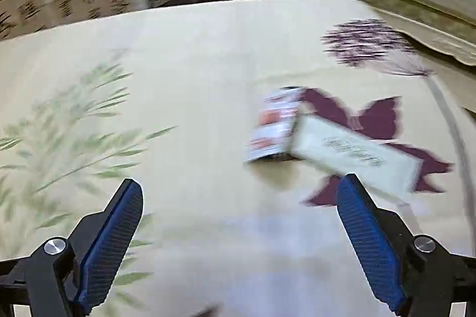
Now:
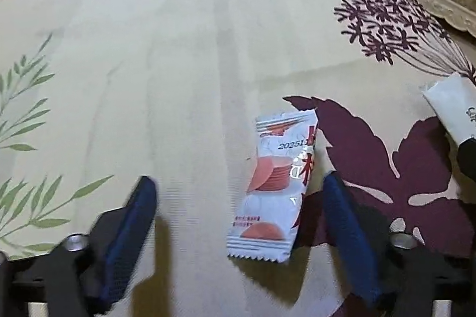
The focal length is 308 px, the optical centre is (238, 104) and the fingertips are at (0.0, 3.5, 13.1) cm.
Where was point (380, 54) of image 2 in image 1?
[353, 63]
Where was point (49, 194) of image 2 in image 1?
[130, 138]
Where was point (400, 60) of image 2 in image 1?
[368, 66]
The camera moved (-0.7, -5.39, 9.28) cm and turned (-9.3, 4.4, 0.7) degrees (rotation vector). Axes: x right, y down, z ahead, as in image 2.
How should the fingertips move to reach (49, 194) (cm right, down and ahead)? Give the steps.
In image 1: (130, 138)
Lens distortion: too large to triangulate
Estimated depth ≈ 12.8 cm
Right of the camera ≈ -9.4 cm
Down from the camera ≈ 4.5 cm
From the fingertips = (right, down, depth) − fingertips = (-9.4, 4.5, 12.8) − (0.0, 3.5, 13.1) = (-9.4, 1.0, -0.3) cm
Between the fingers? no
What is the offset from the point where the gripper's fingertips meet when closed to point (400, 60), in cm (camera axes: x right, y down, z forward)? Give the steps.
In image 1: (368, 66)
Lens distortion: too large to triangulate
Estimated depth ≈ 18.7 cm
Right of the camera ≈ 11.0 cm
Down from the camera ≈ -3.0 cm
From the fingertips = (right, down, depth) − fingertips = (11.0, -3.0, 18.7) − (0.0, 3.5, 13.1) = (11.0, -6.5, 5.6) cm
Between the fingers? no
